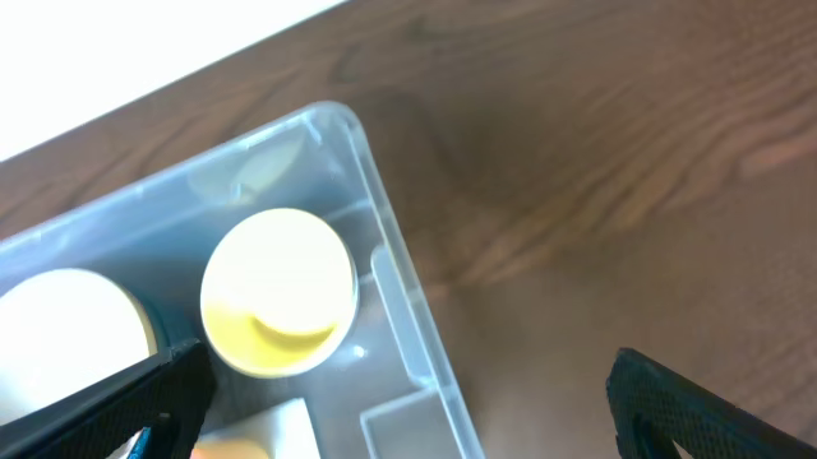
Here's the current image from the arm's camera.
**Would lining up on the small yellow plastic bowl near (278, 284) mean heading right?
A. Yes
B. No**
B.

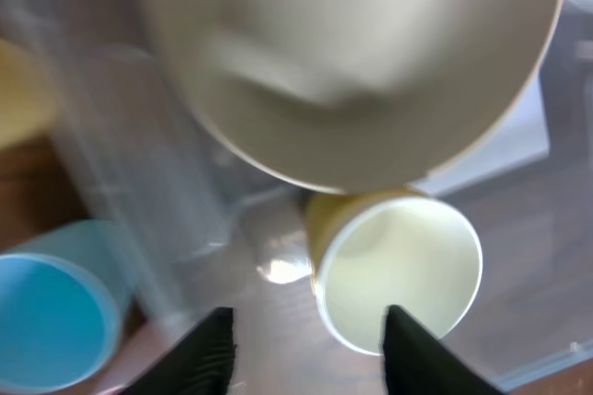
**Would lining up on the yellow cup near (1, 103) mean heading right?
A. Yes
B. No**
B.

